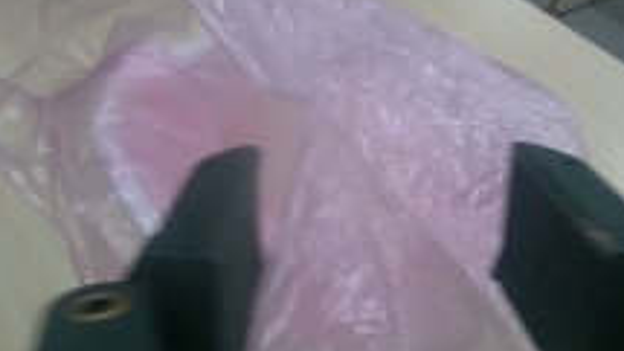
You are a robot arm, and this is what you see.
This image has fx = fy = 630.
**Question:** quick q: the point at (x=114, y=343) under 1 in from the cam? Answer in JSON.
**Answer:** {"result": false}

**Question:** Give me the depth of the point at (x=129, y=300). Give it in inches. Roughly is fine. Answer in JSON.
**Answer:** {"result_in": 3}

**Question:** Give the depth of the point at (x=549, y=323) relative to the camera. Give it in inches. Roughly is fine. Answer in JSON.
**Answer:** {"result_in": 3}

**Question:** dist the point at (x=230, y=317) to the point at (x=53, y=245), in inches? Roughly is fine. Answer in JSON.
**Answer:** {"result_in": 11}

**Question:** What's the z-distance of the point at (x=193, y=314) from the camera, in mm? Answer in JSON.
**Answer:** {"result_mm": 71}

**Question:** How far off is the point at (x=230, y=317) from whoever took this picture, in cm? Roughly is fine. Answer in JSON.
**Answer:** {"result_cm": 8}

